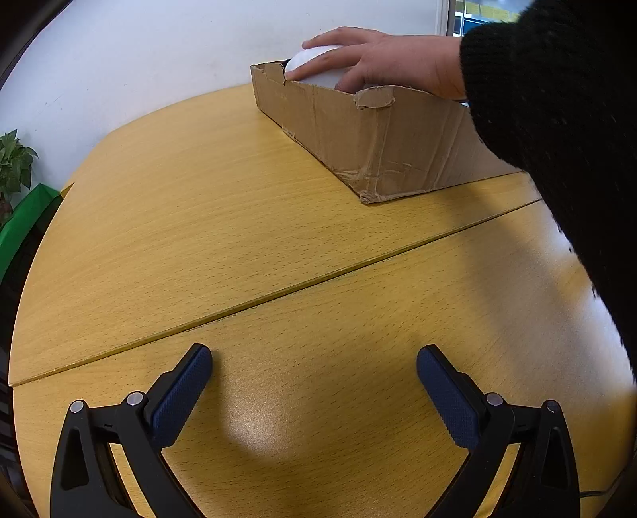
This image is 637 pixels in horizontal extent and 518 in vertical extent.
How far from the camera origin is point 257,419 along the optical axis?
0.091 meters

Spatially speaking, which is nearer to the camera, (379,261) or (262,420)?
(262,420)

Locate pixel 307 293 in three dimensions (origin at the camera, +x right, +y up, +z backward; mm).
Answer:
(-4, -10, -130)

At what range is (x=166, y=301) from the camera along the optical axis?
4.91 inches

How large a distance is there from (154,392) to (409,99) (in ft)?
0.620

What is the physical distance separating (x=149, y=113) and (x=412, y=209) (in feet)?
2.677

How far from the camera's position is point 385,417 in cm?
9.1

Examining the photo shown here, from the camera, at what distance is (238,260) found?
0.143m

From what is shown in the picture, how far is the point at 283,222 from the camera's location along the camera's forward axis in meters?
0.163

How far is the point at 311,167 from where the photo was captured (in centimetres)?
20.9

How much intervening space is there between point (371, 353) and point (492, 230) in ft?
0.506

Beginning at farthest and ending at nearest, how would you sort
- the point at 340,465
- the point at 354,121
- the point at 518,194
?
the point at 518,194
the point at 354,121
the point at 340,465

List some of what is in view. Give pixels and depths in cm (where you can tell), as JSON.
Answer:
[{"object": "green plant", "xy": [14, 163]}, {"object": "wooden table", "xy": [239, 223], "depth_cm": 16.3}, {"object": "black sleeve", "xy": [557, 119]}, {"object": "long cardboard box", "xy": [358, 131], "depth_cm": 13.5}]

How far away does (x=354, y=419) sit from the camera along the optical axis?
9.2 cm

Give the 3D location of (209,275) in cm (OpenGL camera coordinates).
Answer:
(-6.3, 0.0, -13.6)

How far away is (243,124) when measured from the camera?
297mm

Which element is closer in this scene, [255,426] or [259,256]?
[255,426]

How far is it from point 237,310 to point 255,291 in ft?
0.048
